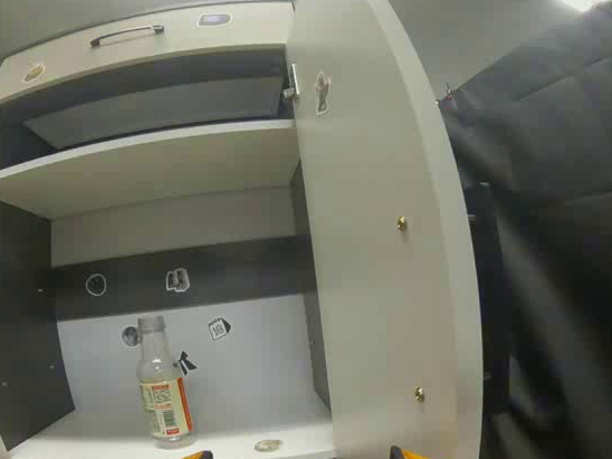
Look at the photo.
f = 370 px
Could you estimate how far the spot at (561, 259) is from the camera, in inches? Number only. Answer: 29.3
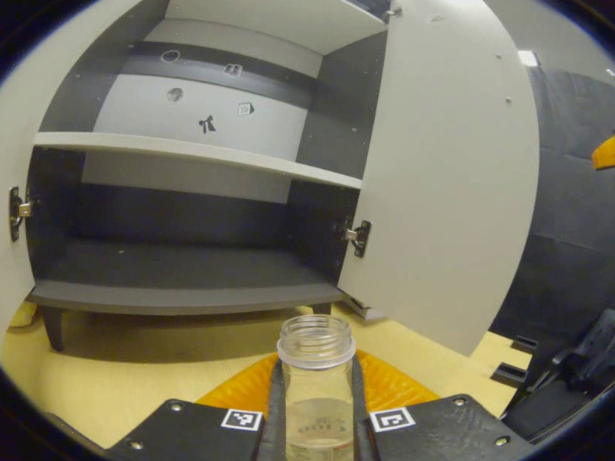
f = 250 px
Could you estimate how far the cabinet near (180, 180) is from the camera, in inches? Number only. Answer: 17.9
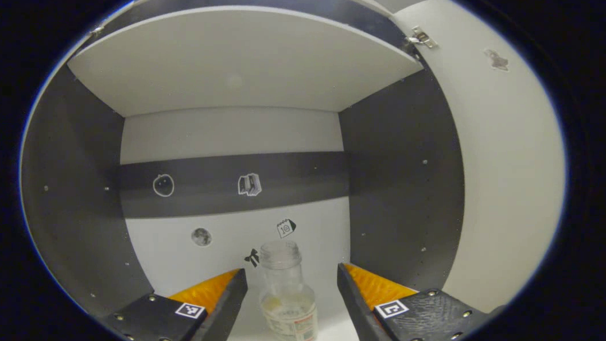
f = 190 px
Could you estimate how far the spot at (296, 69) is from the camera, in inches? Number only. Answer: 9.4
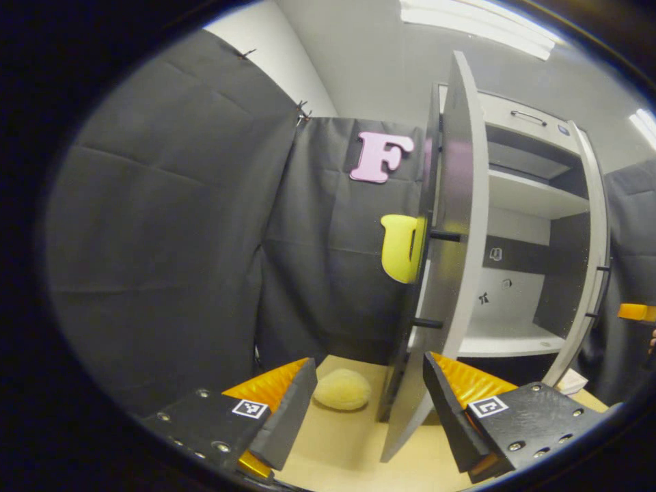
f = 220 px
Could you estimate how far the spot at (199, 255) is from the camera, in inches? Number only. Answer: 25.9
